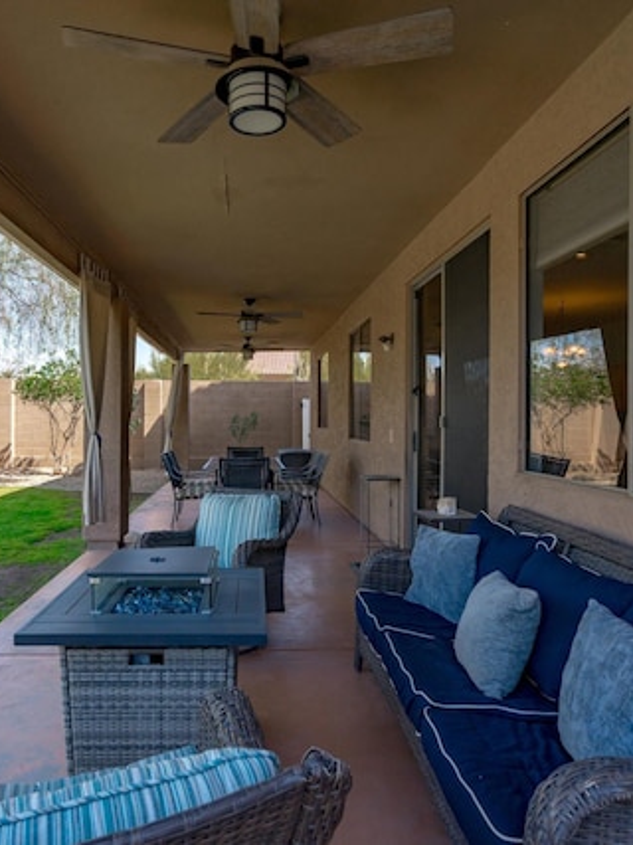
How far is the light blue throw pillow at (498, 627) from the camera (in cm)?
203.7
